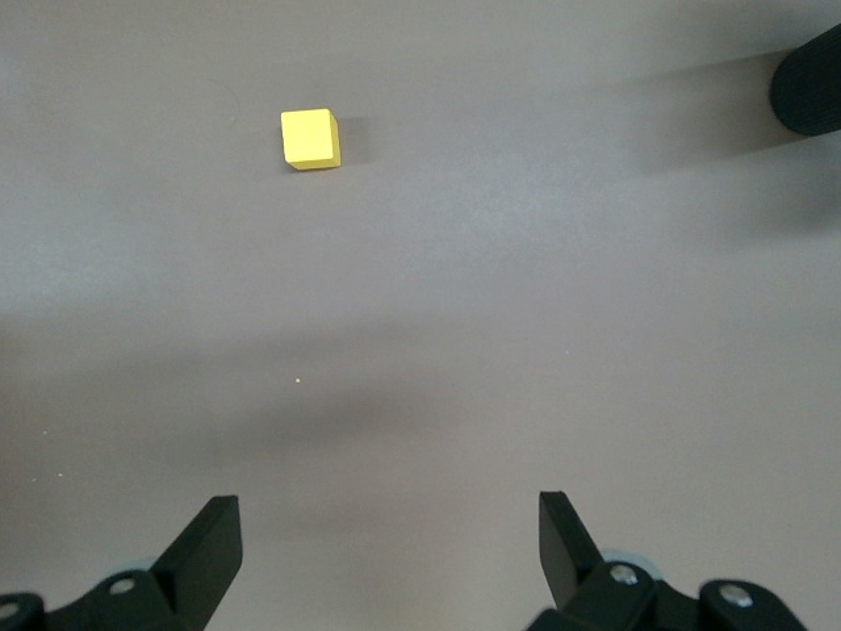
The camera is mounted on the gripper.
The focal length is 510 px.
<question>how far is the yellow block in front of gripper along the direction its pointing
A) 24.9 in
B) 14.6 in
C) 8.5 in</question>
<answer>B</answer>
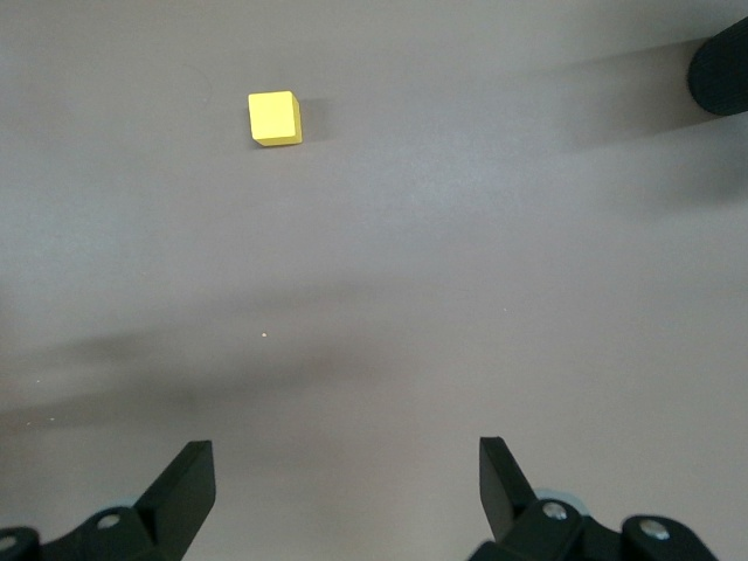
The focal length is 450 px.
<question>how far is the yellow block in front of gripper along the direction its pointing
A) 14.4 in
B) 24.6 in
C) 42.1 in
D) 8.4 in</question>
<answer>A</answer>
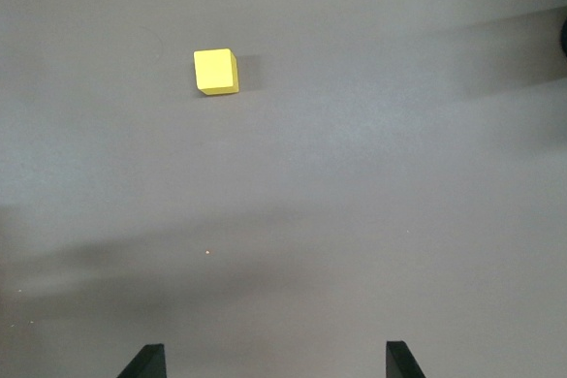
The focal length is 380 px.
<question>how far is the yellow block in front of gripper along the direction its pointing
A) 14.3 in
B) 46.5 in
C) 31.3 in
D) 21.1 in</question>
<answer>A</answer>
